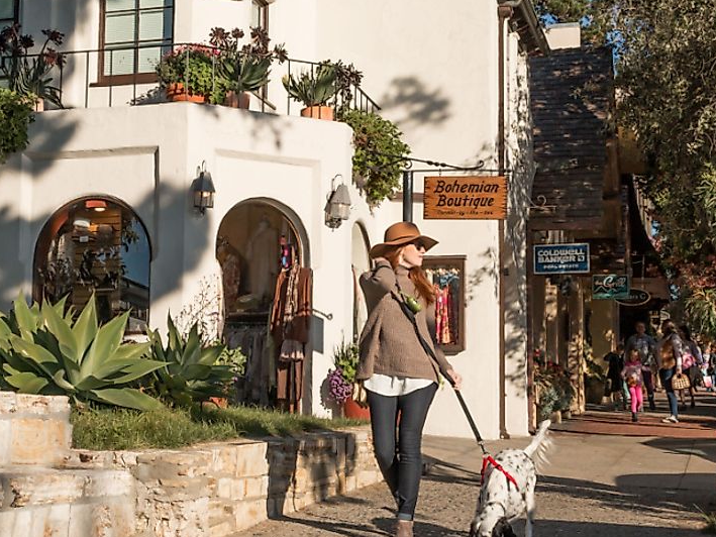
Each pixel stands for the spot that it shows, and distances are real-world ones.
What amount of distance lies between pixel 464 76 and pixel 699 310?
9.99m

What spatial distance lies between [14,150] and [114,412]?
7.43 metres

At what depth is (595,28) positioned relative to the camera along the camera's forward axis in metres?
26.5

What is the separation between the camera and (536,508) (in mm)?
9516

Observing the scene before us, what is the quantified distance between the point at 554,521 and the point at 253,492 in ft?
7.10

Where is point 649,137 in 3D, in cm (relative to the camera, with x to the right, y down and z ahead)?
(410, -185, 1768)

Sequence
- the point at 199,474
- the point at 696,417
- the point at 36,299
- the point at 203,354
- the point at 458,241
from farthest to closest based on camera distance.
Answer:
1. the point at 696,417
2. the point at 458,241
3. the point at 36,299
4. the point at 203,354
5. the point at 199,474

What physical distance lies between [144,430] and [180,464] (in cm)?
68

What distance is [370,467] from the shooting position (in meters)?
11.1

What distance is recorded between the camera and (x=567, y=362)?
26.4m

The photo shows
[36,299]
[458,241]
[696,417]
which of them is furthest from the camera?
[696,417]

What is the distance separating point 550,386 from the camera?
65.3ft

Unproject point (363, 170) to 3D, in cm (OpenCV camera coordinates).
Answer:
(6, -133, 1652)

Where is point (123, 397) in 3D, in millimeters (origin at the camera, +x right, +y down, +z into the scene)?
(-1603, 883, 8235)

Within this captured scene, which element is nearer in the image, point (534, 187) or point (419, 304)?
point (419, 304)

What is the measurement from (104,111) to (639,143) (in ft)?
27.3

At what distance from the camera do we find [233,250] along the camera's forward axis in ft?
54.5

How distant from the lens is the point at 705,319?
8327mm

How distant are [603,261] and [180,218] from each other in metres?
12.6

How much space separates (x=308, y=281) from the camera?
15292 mm

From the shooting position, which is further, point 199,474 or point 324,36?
point 324,36

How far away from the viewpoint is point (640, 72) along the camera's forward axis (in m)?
17.3

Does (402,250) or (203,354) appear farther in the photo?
(203,354)
